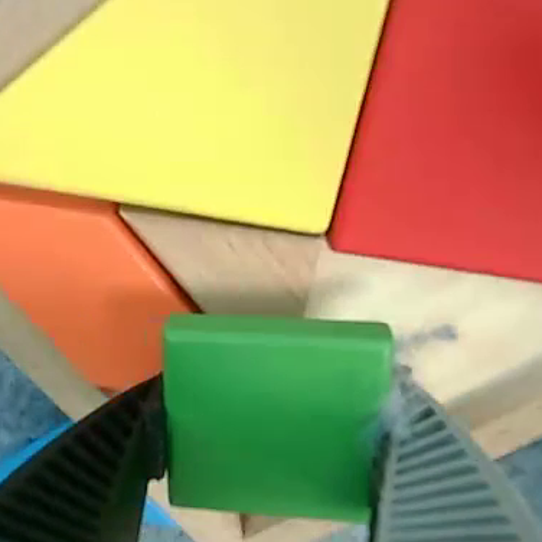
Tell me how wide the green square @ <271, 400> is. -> 1.4 in
